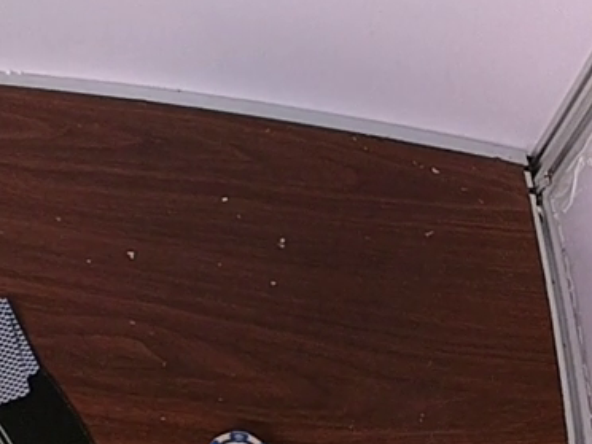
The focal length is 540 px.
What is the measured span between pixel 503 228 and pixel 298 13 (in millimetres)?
252

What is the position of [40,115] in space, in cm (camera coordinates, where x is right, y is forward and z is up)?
(-23.6, 45.4, 9.6)

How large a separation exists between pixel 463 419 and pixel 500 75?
0.988 ft

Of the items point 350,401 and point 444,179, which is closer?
point 350,401

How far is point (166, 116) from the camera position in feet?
1.539

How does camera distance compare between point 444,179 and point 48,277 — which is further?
point 444,179

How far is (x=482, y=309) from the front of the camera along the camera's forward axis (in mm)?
388

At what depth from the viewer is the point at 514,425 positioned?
1.097 ft

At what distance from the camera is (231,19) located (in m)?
0.440

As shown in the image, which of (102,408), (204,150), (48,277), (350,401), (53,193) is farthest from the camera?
(204,150)

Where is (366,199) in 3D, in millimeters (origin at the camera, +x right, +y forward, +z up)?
(58, 439, 18)

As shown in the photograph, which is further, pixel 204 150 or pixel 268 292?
pixel 204 150

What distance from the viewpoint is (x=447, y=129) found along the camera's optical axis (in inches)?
20.04

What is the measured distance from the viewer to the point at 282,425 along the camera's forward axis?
323 millimetres

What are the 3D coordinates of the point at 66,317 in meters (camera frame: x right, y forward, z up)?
(-0.159, 0.347, -0.065)

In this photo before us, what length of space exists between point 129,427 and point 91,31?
345 mm

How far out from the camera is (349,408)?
1.096ft

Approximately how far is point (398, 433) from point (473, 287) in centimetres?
13.4

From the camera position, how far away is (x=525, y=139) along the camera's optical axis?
0.506m

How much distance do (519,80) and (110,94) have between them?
0.380 metres

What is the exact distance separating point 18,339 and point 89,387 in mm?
62

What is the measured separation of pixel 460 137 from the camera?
50.9 centimetres

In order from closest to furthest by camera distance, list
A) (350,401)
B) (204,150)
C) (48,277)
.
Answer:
(350,401) → (48,277) → (204,150)
